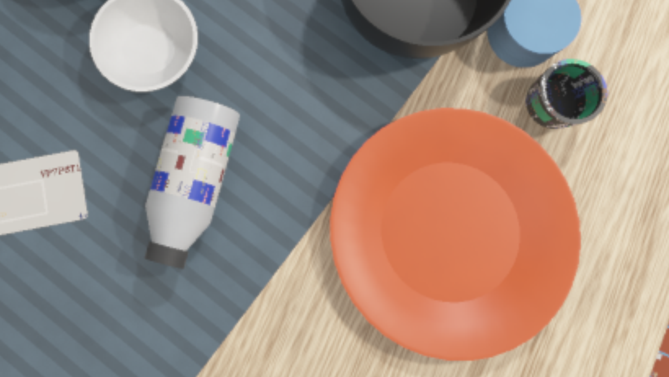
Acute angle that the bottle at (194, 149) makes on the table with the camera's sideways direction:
76°
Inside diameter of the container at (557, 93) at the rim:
42 mm
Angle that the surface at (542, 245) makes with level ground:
22°
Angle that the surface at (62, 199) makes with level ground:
0°
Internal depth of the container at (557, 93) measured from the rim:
41 mm
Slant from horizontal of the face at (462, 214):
0°
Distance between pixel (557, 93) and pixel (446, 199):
124 mm
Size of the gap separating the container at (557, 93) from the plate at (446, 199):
17 mm
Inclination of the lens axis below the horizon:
83°
